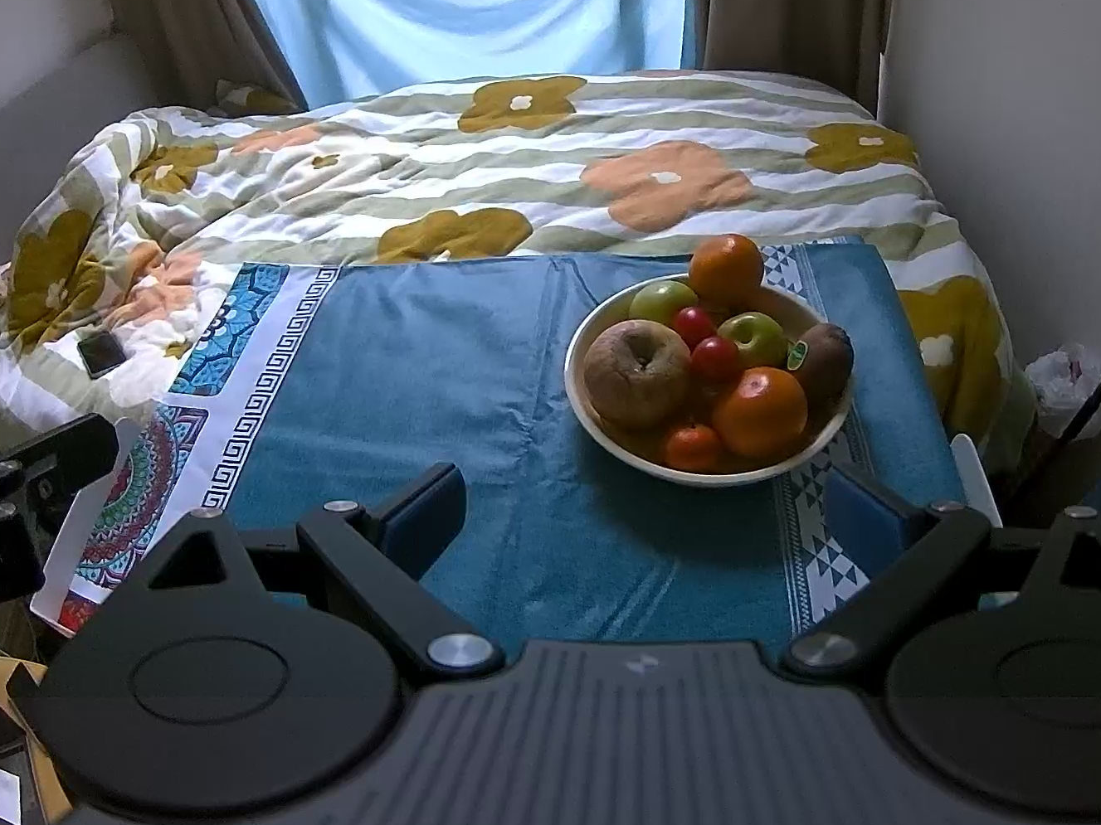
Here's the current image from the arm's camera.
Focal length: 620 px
If I pad the canvas so the kiwi ends up centred, which side needs no padding, right or left? left
To put a marker next to the brown wrinkled apple on the side farthest from the kiwi, should it go on the left or right of the brown wrinkled apple in the photo? left
